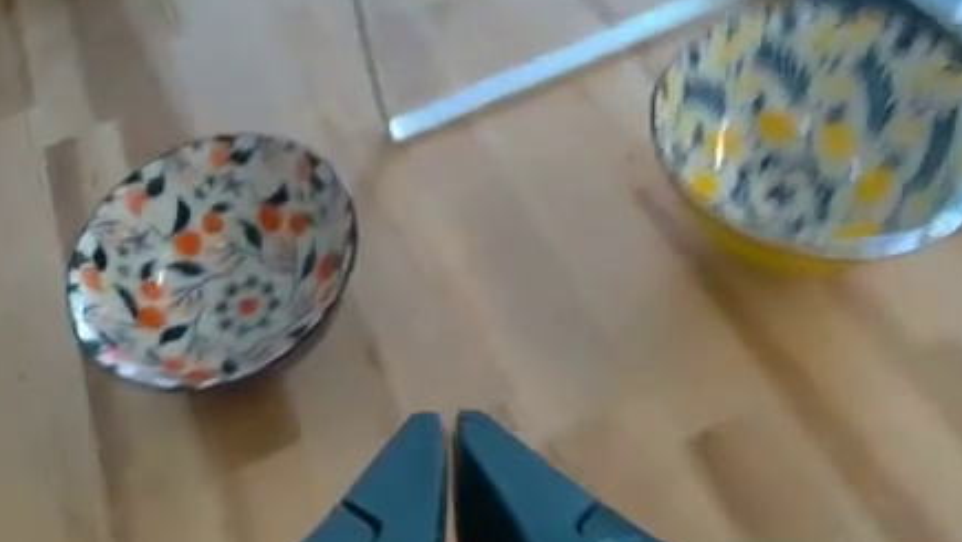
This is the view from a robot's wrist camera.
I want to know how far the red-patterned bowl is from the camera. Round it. 13 inches
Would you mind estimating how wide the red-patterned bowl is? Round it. 5 inches
